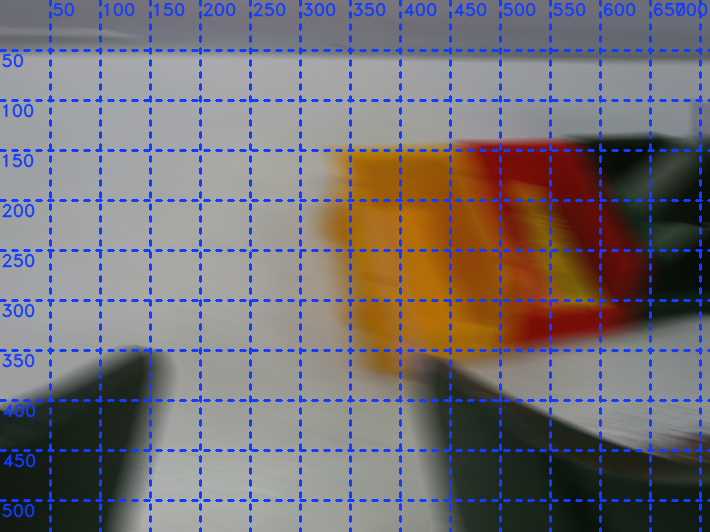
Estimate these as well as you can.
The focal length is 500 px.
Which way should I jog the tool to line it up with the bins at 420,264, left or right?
right
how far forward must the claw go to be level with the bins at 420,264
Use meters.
0.246
